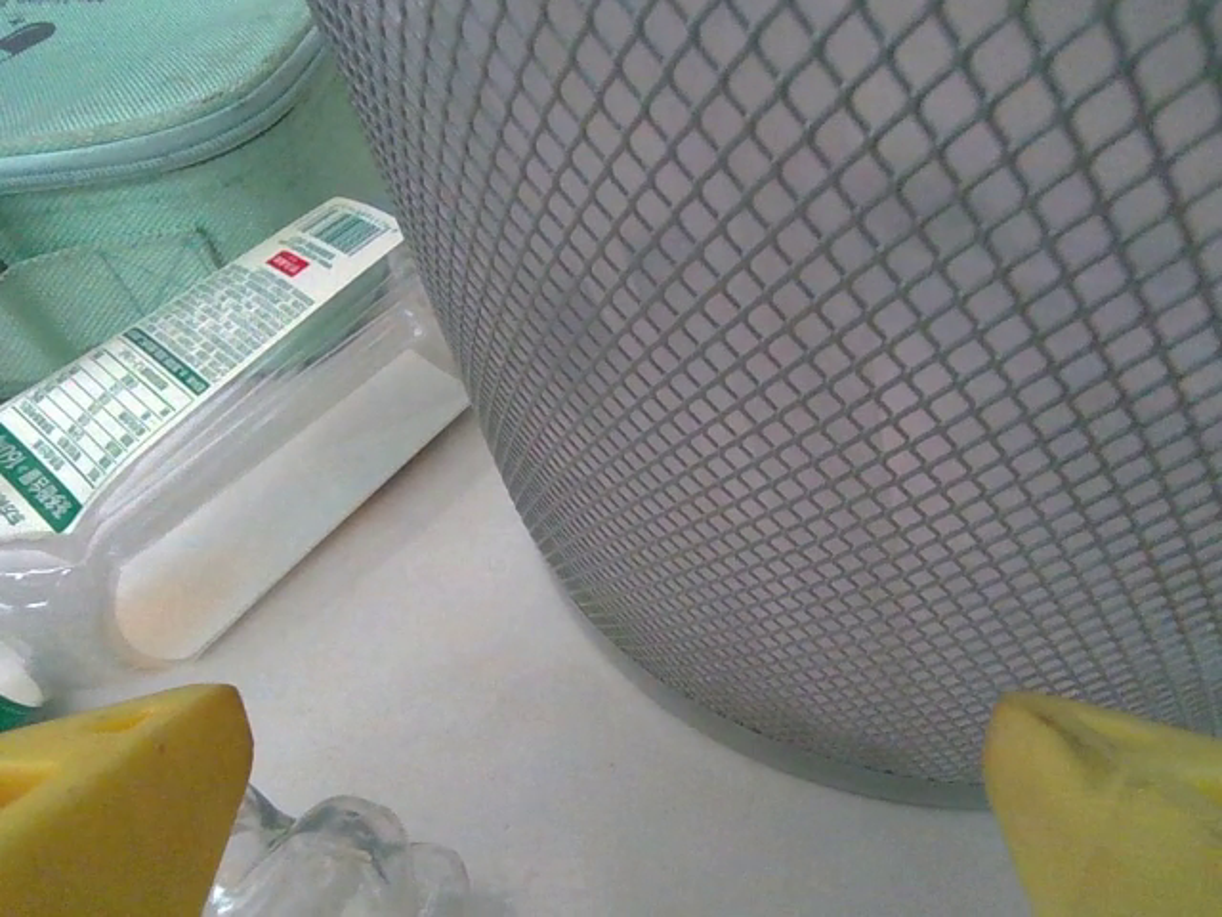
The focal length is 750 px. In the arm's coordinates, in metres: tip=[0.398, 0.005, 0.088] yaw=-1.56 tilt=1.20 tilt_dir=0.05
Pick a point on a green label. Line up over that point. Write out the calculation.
Green label: pixel (31, 478)
Where the gripper would land: (649, 874)
Offset right in the picture ≈ -0.127 m
Offset up in the picture ≈ 0.065 m
Picture right, in the arm's axes = (cos(yaw), sin(yaw)) = (cos(-1.56), sin(-1.56)) = (0.011, -1.000)
Picture up, in the arm's axes = (-sin(yaw), cos(yaw)) = (1.000, 0.011)
Move = offset right × picture right + offset up × picture up = -0.127 × (0.011, -1.000) + 0.065 × (1.000, 0.011) = (0.064, 0.128) m
Goal = tip + move = (0.398, 0.005) + (0.064, 0.128) = (0.462, 0.133) m
Distance to move = √(0.064² + 0.128²) = 0.143 m
Lined up to begin with (within 0.02 m)? 0.143 ≥ 0.02, so no
